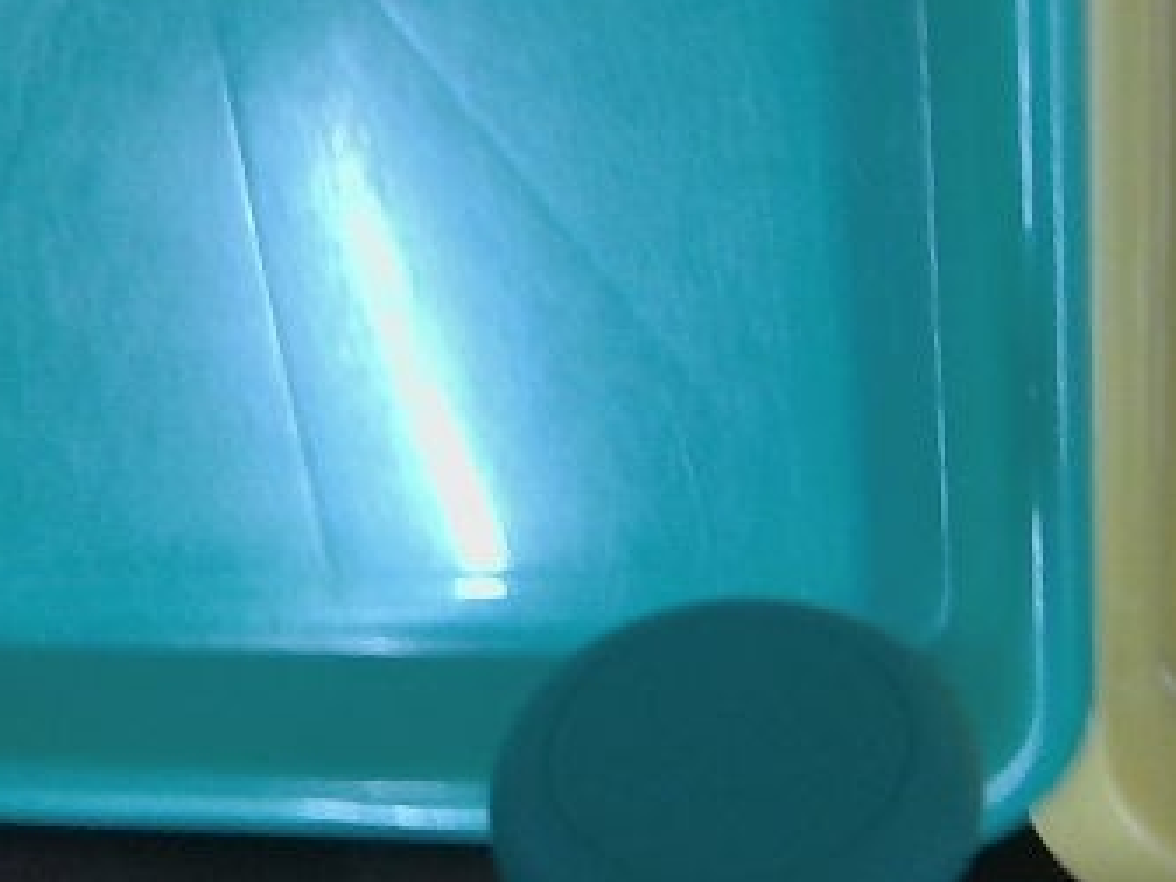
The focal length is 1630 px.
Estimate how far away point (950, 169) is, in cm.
23.0
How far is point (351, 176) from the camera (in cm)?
25.2
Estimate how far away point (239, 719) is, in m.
0.282
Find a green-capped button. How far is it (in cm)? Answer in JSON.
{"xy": [736, 796], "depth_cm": 12.8}
